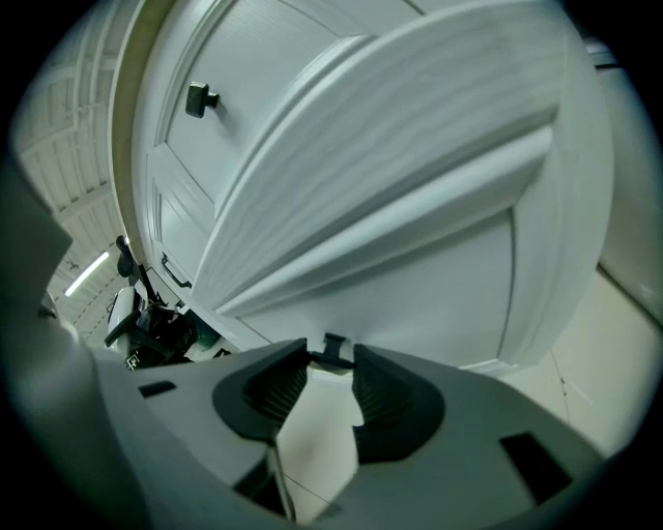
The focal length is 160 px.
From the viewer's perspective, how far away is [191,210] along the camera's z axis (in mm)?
167

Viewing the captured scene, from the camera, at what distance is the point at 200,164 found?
12.1cm

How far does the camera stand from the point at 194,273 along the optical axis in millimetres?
294

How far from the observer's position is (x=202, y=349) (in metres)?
1.633

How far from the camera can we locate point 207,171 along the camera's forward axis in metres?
0.125

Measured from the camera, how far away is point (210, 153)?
0.368 feet
